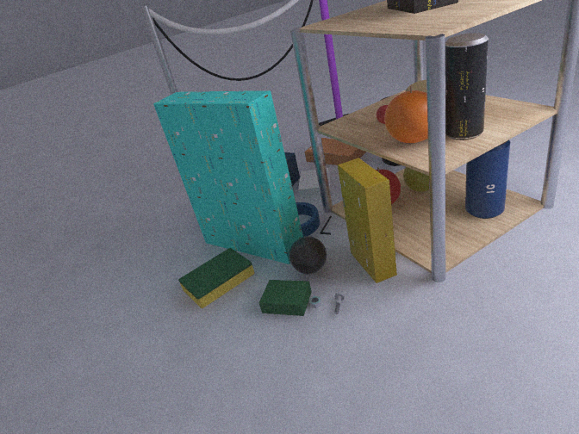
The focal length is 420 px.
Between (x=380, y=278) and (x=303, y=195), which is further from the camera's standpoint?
(x=303, y=195)

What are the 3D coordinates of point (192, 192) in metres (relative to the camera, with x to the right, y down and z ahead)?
(-0.174, -0.044, 0.759)

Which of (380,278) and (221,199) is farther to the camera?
(221,199)

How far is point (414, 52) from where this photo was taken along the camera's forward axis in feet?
2.647

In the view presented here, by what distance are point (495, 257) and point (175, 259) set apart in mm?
554

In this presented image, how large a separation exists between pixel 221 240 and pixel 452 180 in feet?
1.534

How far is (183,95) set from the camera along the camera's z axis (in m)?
0.688

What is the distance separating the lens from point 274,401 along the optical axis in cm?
50.9

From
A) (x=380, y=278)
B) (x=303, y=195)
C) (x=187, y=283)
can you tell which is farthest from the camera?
(x=303, y=195)

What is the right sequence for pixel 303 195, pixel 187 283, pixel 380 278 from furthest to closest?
pixel 303 195 → pixel 187 283 → pixel 380 278

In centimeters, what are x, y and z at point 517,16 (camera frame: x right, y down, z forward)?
(100.8, -88.6, 186.9)

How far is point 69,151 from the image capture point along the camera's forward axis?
59.29 inches

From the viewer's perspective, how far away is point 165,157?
127.2 centimetres

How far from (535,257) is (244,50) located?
2235 mm

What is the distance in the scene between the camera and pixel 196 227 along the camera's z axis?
889 millimetres

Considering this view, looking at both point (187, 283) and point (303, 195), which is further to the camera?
point (303, 195)

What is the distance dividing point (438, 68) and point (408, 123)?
13.2cm

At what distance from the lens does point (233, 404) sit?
0.517 metres

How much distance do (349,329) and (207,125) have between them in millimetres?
363

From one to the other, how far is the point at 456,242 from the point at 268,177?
318mm

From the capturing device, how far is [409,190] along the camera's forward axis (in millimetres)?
834

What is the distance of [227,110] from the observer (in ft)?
1.971

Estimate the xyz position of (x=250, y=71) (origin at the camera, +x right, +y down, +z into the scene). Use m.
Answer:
(-0.187, -0.694, 2.012)
